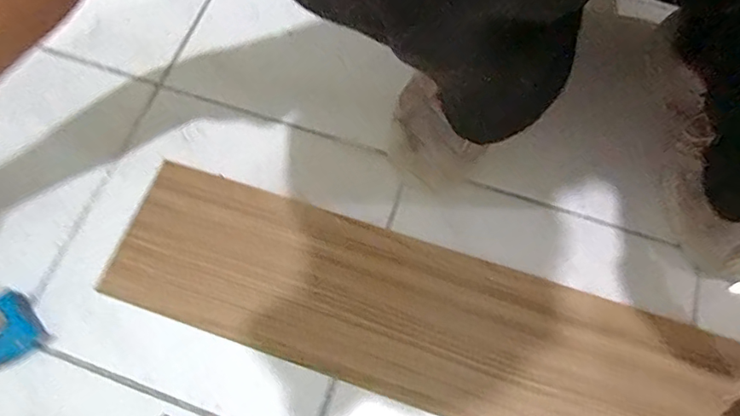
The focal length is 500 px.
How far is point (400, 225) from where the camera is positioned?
1.684 ft

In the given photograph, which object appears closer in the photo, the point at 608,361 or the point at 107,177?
the point at 608,361

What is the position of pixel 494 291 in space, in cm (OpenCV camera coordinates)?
(12.1, 8.2, 49.2)

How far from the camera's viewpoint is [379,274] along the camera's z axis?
1.624 feet

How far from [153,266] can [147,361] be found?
0.292 feet

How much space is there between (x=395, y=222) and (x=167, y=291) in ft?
0.77

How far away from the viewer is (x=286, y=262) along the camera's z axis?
19.31 inches

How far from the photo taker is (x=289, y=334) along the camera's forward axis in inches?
18.38

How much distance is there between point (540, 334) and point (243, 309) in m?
0.28

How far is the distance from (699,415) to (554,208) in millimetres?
221

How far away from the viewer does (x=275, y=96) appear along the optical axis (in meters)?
0.57

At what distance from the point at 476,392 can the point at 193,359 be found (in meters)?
0.26

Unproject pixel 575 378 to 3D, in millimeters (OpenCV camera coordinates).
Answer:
(185, 155, 457)

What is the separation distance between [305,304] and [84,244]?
9.19 inches

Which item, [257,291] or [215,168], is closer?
[257,291]

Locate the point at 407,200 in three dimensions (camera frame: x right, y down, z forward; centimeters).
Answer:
(3.8, -0.7, 51.8)

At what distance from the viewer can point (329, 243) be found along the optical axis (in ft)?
1.64

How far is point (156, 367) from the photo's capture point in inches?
17.62

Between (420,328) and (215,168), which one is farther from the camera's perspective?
(215,168)

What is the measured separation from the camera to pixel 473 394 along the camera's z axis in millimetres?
451

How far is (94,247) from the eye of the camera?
491mm
